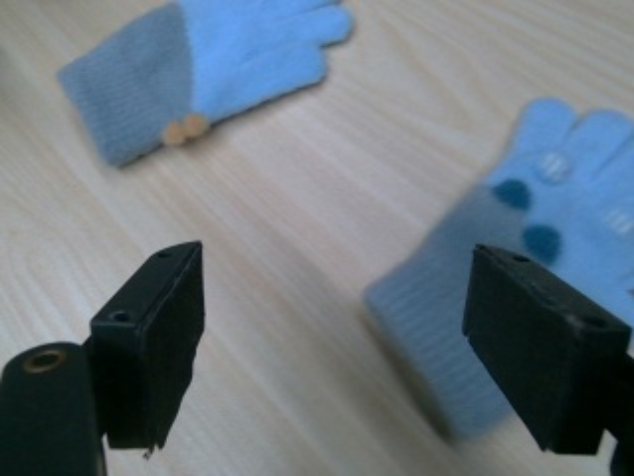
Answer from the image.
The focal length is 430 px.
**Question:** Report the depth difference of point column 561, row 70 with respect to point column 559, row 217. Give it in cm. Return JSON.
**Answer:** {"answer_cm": 3.6}

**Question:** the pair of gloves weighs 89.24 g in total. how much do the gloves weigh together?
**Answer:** the pair weighs 89.24 g in total.

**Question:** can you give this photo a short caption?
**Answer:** two knitted items below a black gripper

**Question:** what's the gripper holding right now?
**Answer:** nothing, it's open

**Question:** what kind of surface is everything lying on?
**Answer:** a light wood-grain surface

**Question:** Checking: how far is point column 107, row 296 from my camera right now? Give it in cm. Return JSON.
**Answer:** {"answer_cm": 16.5}

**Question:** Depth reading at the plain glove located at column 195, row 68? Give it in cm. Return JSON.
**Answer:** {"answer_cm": 18.6}

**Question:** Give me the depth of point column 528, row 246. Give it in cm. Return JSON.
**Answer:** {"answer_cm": 14.7}

